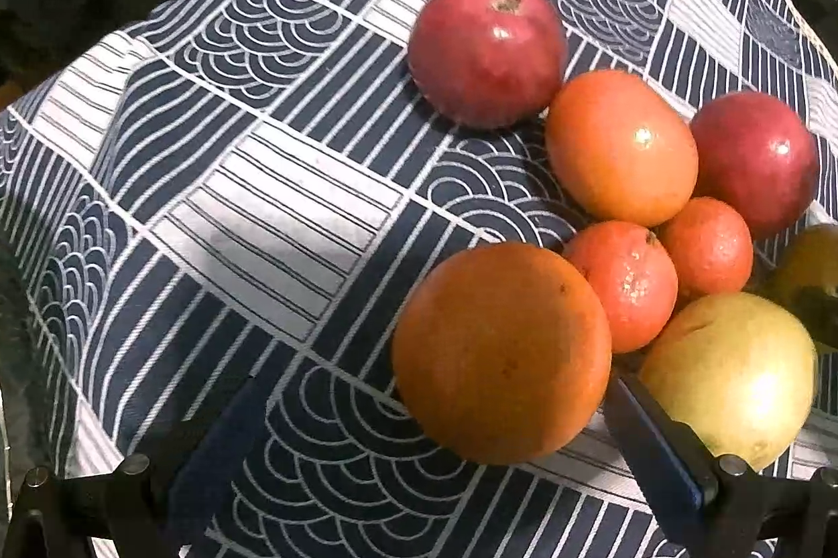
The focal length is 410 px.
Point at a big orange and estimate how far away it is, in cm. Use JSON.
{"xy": [501, 345], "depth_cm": 9.4}
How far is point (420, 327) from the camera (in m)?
0.102
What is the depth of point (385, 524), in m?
0.116
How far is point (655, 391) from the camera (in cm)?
11.2
